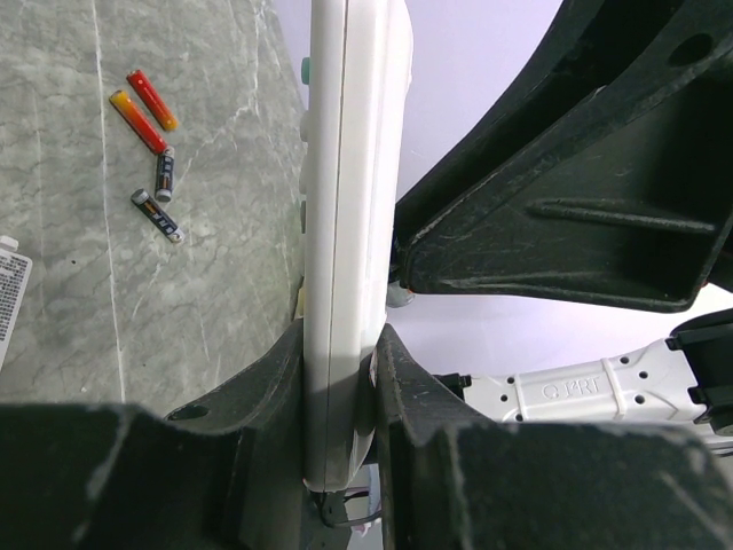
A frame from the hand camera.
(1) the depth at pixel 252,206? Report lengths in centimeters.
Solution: 43 centimeters.
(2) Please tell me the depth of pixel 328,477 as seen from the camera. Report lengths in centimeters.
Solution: 12 centimeters.
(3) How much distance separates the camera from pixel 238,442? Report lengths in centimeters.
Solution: 6 centimeters.
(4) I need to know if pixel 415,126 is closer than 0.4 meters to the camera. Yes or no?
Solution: No.
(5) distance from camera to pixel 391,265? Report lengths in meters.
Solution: 0.12 meters.
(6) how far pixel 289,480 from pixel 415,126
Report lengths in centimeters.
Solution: 64 centimeters.
